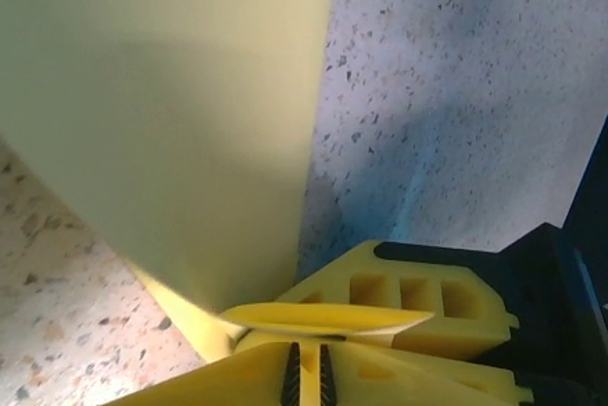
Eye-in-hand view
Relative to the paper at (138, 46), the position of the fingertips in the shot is lower.
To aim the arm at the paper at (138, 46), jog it 28 mm left and 51 mm up.
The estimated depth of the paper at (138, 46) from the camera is 86 mm.
